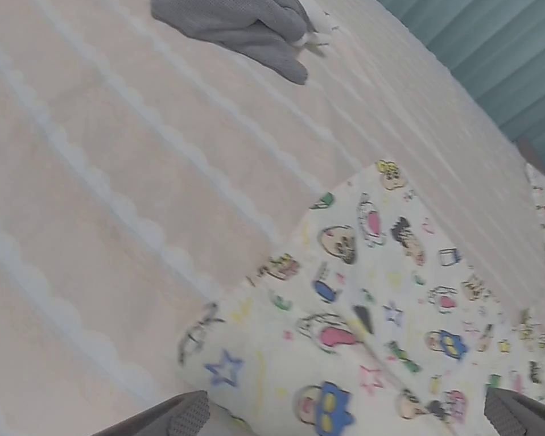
Comparing how far pixel (465, 17) and pixel (327, 337) are from the camera, the nearer is pixel (327, 337).
Comparing how far pixel (102, 62) and pixel (317, 368) are from the camera, the nearer is pixel (317, 368).
Comparing how far pixel (495, 379) and pixel (470, 8) are from the camera, the nearer is pixel (495, 379).
The distance from the camera to pixel (195, 81) is 308 mm.
Pixel (102, 62) lies at a distance from pixel (465, 17) of about 1473 mm.
